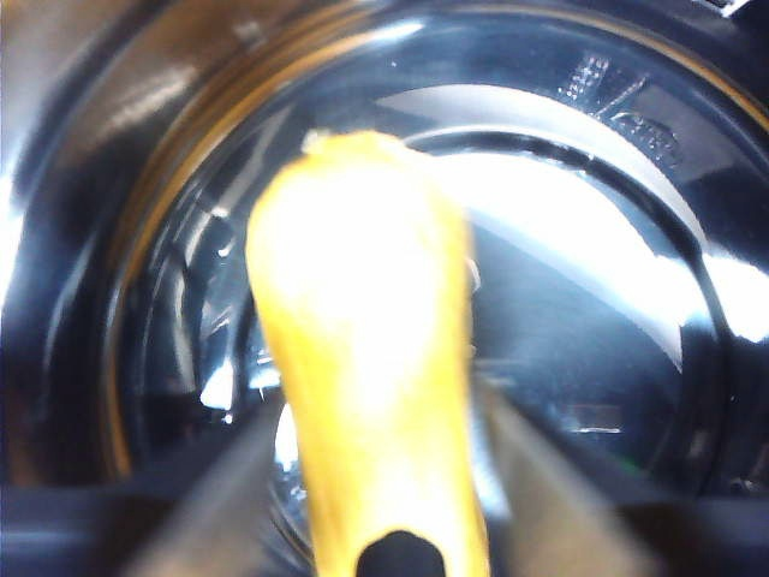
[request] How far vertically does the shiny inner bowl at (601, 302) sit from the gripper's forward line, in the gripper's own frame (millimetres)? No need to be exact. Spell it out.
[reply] Up eleven millimetres.
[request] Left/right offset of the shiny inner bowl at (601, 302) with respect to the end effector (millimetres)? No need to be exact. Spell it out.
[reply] Right sixty millimetres.
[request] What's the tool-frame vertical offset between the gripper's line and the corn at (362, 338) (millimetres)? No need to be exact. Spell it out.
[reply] Up twenty-seven millimetres.
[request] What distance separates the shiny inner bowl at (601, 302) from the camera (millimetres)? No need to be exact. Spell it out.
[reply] One hundred fifty-seven millimetres.
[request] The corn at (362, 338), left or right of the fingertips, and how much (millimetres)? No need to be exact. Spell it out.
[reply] Left six millimetres.
